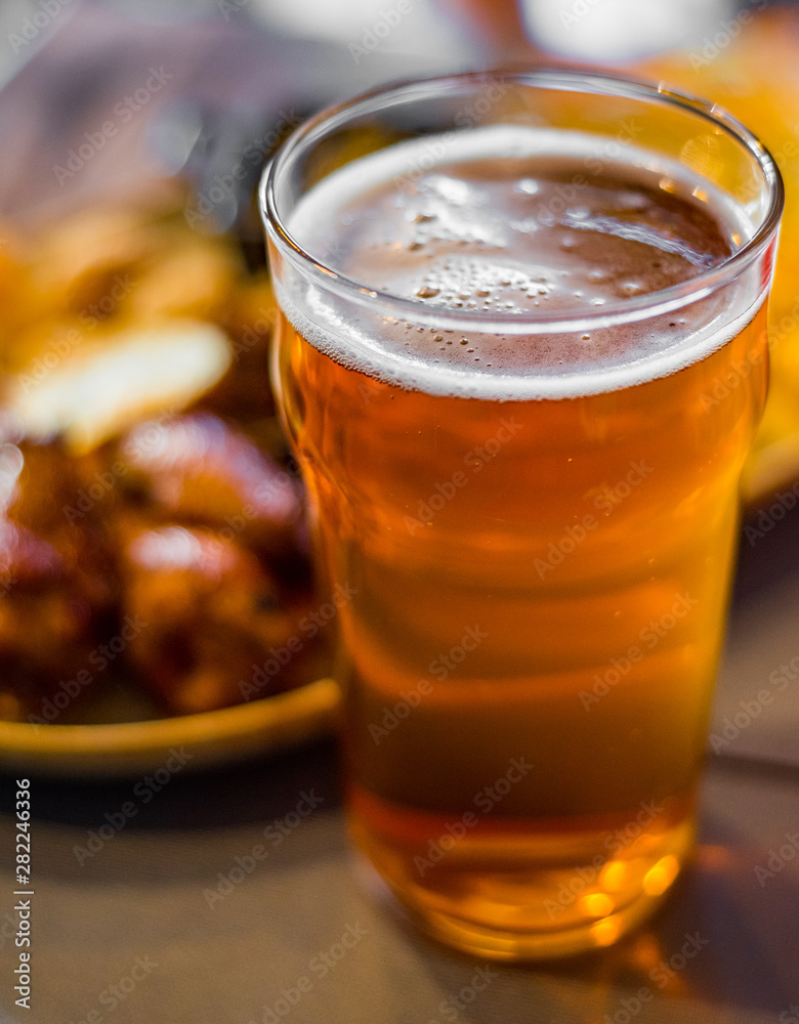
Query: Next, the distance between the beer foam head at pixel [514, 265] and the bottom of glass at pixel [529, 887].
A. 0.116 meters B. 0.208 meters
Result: A.
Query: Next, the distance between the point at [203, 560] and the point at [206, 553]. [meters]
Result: 0.002 meters
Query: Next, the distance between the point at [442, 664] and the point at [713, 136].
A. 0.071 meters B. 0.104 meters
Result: B.
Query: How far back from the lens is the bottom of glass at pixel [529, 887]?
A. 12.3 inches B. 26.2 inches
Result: A.
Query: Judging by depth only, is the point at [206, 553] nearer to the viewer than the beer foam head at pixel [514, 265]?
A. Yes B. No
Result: B.
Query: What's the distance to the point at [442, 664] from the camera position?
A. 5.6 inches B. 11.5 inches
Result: B.
